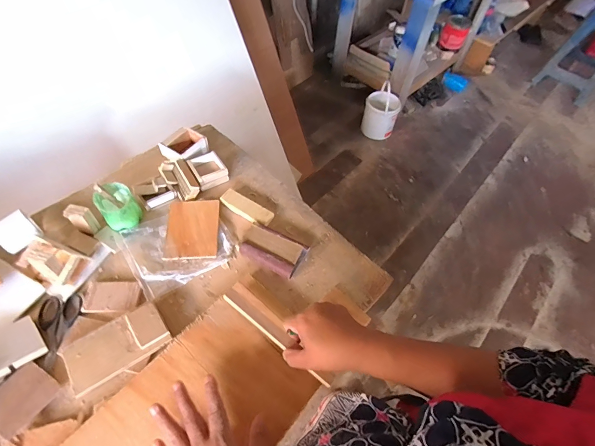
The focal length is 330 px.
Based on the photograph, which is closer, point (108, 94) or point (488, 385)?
point (488, 385)

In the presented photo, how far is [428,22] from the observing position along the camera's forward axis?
1.651m

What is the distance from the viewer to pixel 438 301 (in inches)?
52.83

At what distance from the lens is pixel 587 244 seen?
1543 millimetres

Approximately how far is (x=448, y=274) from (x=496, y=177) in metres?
0.735

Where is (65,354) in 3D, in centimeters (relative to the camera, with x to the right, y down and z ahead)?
(-31.0, 17.6, 44.2)

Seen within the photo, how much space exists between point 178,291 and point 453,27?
8.550 feet

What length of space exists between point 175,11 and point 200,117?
0.288 meters

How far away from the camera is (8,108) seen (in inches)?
31.98

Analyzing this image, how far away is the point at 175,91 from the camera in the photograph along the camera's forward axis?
0.987 metres

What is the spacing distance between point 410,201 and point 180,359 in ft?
4.682

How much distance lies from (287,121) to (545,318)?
1361 millimetres

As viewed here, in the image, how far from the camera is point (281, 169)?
1322 mm

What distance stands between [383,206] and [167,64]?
3.630 feet

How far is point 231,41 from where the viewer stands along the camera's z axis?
1.073m

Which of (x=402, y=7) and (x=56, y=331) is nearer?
(x=56, y=331)

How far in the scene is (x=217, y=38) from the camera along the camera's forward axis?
1032 mm

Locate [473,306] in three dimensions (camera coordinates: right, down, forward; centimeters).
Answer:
(71.1, 33.9, 134.2)

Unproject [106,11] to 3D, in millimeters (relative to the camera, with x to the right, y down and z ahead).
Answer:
(-509, -564, 882)

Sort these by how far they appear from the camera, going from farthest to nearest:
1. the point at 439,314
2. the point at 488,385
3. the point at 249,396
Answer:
the point at 439,314 > the point at 249,396 > the point at 488,385

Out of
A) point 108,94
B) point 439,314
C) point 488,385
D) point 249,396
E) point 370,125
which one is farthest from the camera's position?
point 370,125

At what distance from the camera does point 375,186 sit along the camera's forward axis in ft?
5.466

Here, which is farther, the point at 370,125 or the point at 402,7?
the point at 402,7
